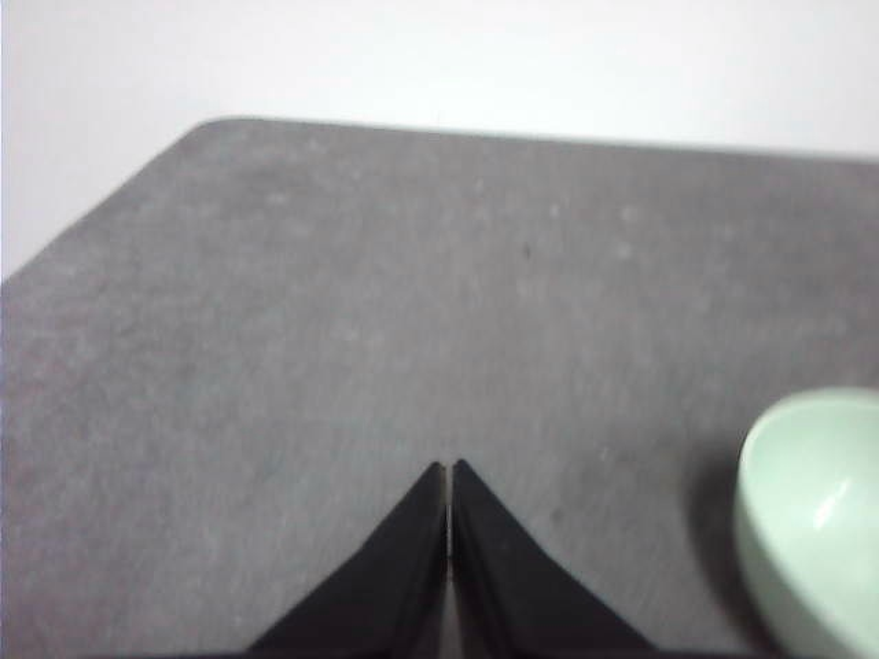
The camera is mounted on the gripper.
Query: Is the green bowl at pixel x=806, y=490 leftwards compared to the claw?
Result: no
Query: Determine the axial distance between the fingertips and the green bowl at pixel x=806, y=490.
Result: It's 5.0 in.
